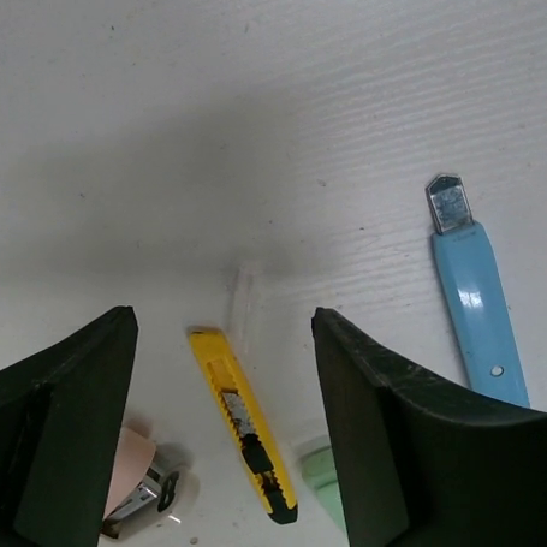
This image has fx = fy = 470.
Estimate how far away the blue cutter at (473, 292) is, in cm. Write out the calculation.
Physical span ≈ 1.9 cm
Endpoints: (445, 300), (502, 286)
Span in the image = √((502 - 445)² + (300 - 286)²) = 59 px
Depth = focal length × physical span / span in the image = 470 × 1.9 / 59 = 15.1 cm
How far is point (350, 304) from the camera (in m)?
0.17
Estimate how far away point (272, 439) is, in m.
0.20
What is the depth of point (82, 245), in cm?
16.6
